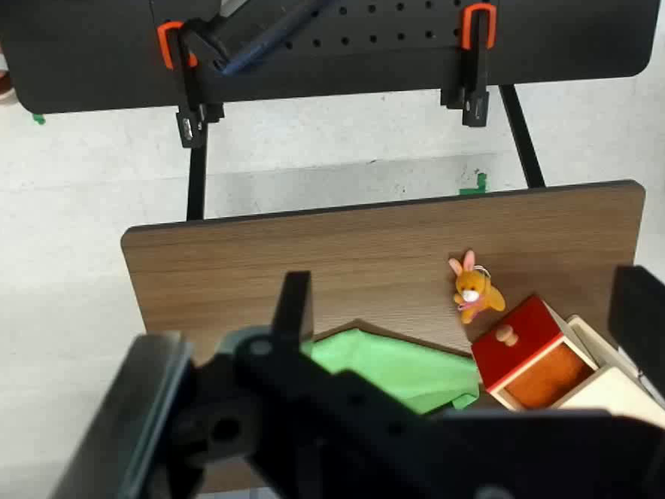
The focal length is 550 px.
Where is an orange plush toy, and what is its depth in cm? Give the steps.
Pixel: (479, 296)
Edge pixels: (463, 259), (482, 309)
Apparent size = √((482 − 463)² + (309 − 259)²) = 53 px
Physical size ≈ 6.6 cm
Distance from the camera = focal length × physical size ÷ apparent size = 550 × 6.6 ÷ 53 = 68.5 cm
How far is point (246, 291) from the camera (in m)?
0.697
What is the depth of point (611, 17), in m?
0.572
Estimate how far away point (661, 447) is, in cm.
7.7
